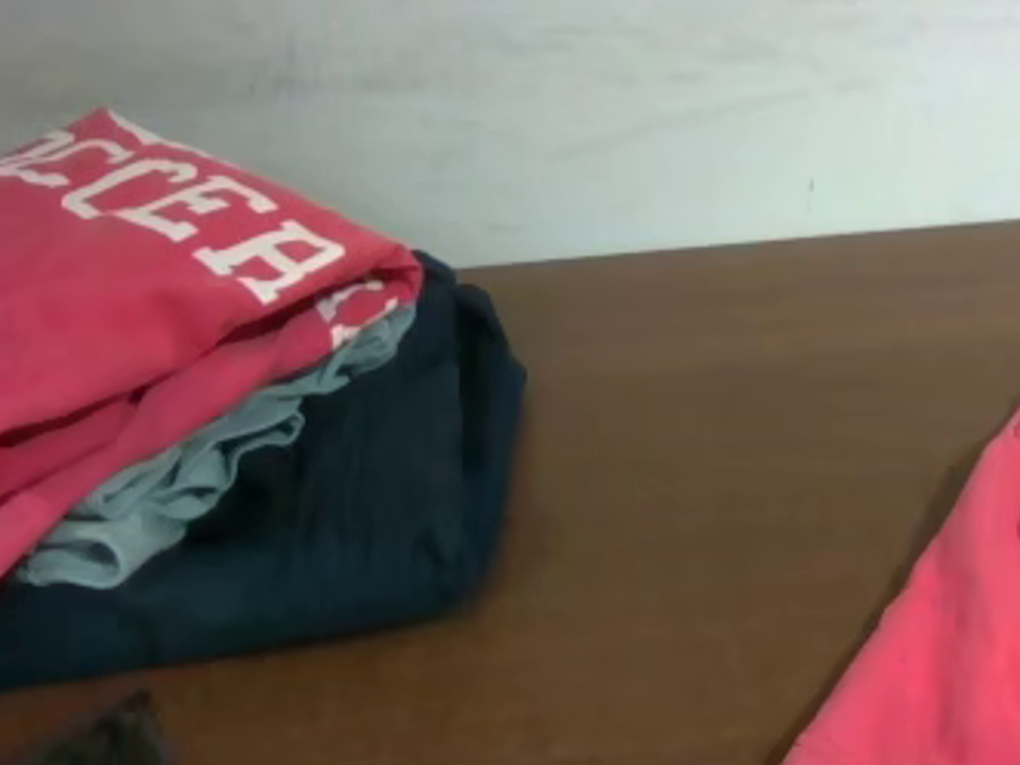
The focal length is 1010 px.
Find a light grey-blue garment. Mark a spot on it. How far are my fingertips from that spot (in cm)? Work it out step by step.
Where the fingertips would meet: pixel (652, 736), depth: about 9.5 cm
Light grey-blue garment: pixel (127, 519), depth: about 31.8 cm
Forward = object depth - fingertip depth = 31.8 - 9.5 = 22.3 cm
Right of the fingertips: about -17.0 cm
Down from the fingertips: about 1.0 cm
Straight-line distance = sqrt(forward^2 + right^2 + down^2) = sqrt(22.3^2 + (-17.0)^2 + 1.0^2) = 28.1 cm
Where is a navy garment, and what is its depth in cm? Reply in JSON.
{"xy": [340, 547], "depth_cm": 33.6}
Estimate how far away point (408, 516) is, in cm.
34.8
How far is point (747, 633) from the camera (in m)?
0.34
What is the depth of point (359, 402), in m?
0.41
